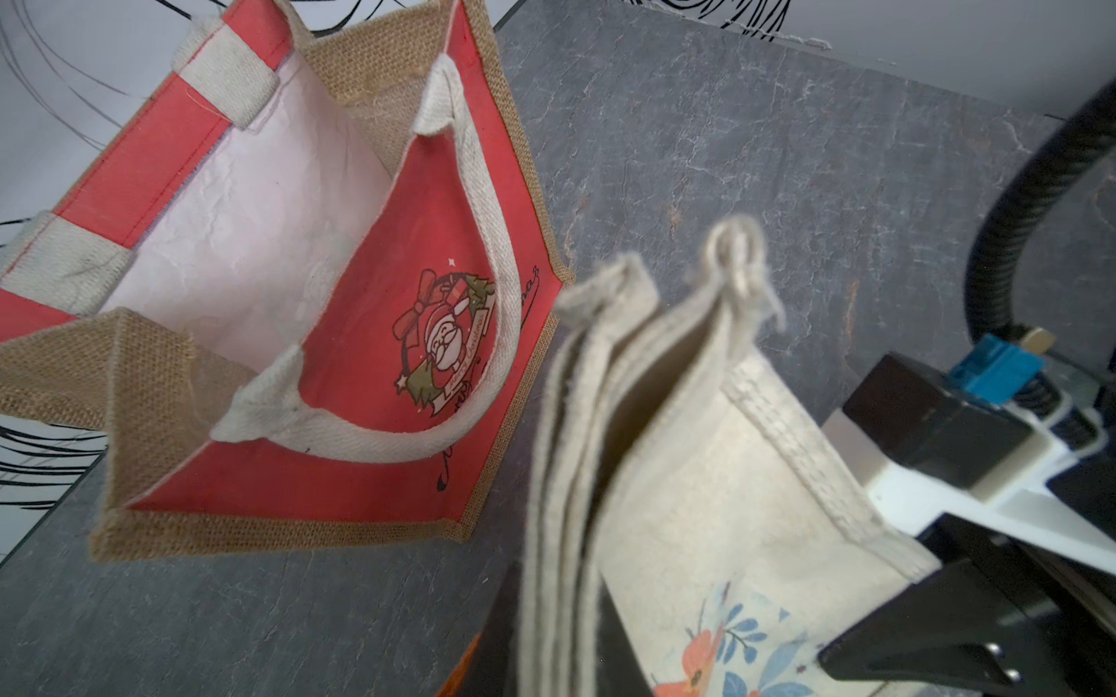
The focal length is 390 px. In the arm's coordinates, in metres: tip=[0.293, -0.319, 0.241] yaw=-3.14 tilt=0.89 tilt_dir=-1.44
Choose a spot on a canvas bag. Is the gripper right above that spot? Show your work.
Canvas bag: at (761, 521)
Going straight down, the gripper lands at: (554, 572)
Error right in the picture ~ 0.062 m
Error up in the picture ~ 0.012 m
Picture right, in the arm's axes = (cos(yaw), sin(yaw)) = (cos(-3.14), sin(-3.14)) = (-1.000, -0.002)
Picture up, in the arm's axes = (-sin(yaw), cos(yaw)) = (0.002, -1.000)
Move = error right * picture right + error up * picture up = 0.062 * (-1.000, -0.002) + 0.012 * (0.002, -1.000) = (-0.062, -0.012) m
Goal = tip + move = (0.293, -0.319) + (-0.062, -0.012) = (0.231, -0.331) m
Length of the move = sqrt((-0.062)**2 + (-0.012)**2) = 0.063 m
Lined up (within 0.02 m)? 0.063 >= 0.02, so no
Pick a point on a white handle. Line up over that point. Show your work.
White handle: at (269, 412)
Going straight down, the gripper lands at: (554, 572)
Error right in the picture ~ -0.101 m
Error up in the picture ~ 0.044 m
Picture right, in the arm's axes = (cos(yaw), sin(yaw)) = (cos(-3.14), sin(-3.14)) = (-1.000, -0.002)
Picture up, in the arm's axes = (-sin(yaw), cos(yaw)) = (0.002, -1.000)
Move = error right * picture right + error up * picture up = -0.101 * (-1.000, -0.002) + 0.044 * (0.002, -1.000) = (0.101, -0.044) m
Goal = tip + move = (0.293, -0.319) + (0.101, -0.044) = (0.394, -0.363) m
Length of the move = sqrt(0.101**2 + (-0.044)**2) = 0.110 m
Already lined up (within 0.02 m)? 0.110 >= 0.02, so no
